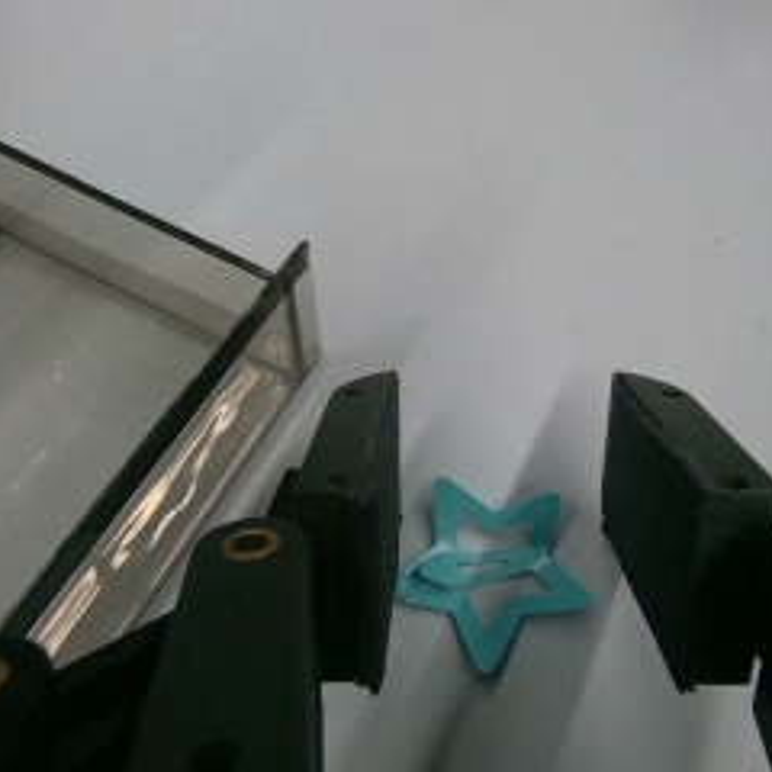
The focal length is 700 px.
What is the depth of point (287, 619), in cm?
5.7
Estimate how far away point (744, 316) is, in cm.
13.1
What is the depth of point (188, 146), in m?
0.14
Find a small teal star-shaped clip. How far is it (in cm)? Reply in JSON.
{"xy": [442, 570], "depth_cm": 10.3}
